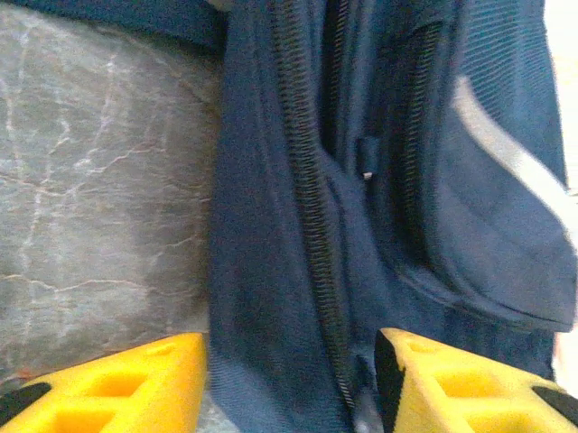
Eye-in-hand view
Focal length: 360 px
[request] Is the spot at pixel x=239, y=227 farther from the camera than the spot at pixel x=63, y=392, or is it the other way around?
[reply] The spot at pixel x=239, y=227.
[request] Is the spot at pixel x=264, y=208 farther from the camera than the spot at pixel x=162, y=366, or is it the other way around?
[reply] The spot at pixel x=264, y=208.
[request] How far off is the spot at pixel x=63, y=392 from the spot at pixel x=25, y=27? [mm] A rough figure will do.
[reply] 90 mm.
[request] What is the depth value of the spot at pixel x=25, y=27? [mm] A rough figure will do.
[reply] 92 mm.
